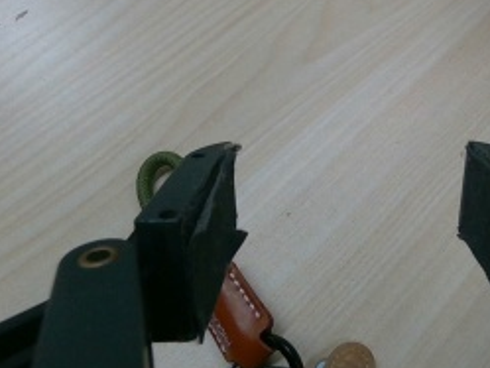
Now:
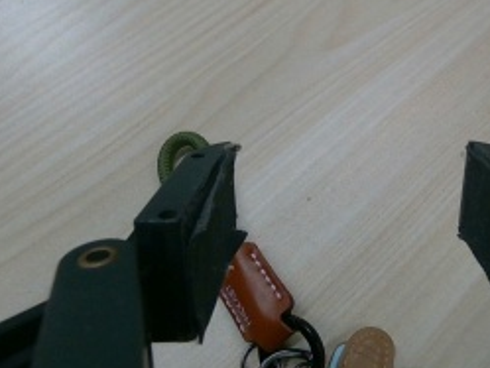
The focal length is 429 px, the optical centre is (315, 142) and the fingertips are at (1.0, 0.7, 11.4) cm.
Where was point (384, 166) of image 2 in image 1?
[363, 178]
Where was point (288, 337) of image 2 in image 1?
[268, 356]
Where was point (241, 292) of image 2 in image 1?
[221, 312]
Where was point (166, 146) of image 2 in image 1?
[144, 167]
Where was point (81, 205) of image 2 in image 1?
[62, 229]
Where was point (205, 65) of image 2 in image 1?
[183, 83]
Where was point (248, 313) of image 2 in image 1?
[228, 333]
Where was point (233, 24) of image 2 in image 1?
[210, 40]
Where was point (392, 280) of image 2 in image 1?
[372, 293]
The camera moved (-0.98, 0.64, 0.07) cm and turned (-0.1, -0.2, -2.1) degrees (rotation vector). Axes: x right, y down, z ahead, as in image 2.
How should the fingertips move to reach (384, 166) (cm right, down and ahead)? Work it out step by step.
Same point in image 1: (363, 178)
Lens distortion: small
Corrected for the turn = (363, 178) rotated by (0.1, 0.2, 2.1) degrees = (363, 179)
Parallax in x = 363 - 384 = -21 px
Pixels from centre = 363 - 315 = 48 px
Depth = (focal length · move right - pixels from centre · move ahead) / parallax = (429 · (-0.98) - 48 · 0.07) / (-21) = (-420.42 - 3.36) / (-21) = -423.78 / (-21) = 20.2 cm
Right of the camera = (x - centre x) · depth / focal length = (384 - 315) · 20.2 / 429 = 3.2 cm
Down from the camera = (y - centre y) · depth / focal length = (166 - 142) · 20.2 / 429 = 1.1 cm
From the fingertips = (right, down, depth) - fingertips = (3.2, 1.1, 20.2) - (1.0, 0.7, 11.4) = (2.2, 0.4, 8.8) cm
If I closed now, would that point be between the fingertips? no
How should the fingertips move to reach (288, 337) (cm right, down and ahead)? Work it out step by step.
Same point in image 1: (268, 356)
Lens distortion: small
Corrected for the turn = (268, 356) rotated by (0.1, 0.2, 2.1) degrees = (262, 353)
Parallax in x = 262 - 288 = -26 px
Pixels from centre = 262 - 315 = -53 px
Depth = (focal length · move right - pixels from centre · move ahead) / parallax = (429 · (-0.98) - (-53) · 0.07) / (-26) = (-420.42 - (-3.71)) / (-26) = -416.71 / (-26) = 16.0 cm
Right of the camera = (x - centre x) · depth / focal length = (288 - 315) · 16.0 / 429 = -1.0 cm
Down from the camera = (y - centre y) · depth / focal length = (337 - 142) · 16.0 / 429 = 7.3 cm
From the fingertips = (right, down, depth) - fingertips = (-1.0, 7.3, 16.0) - (1.0, 0.7, 11.4) = (-2.0, 6.6, 4.6) cm
If I closed now, would that point be between the fingertips? no
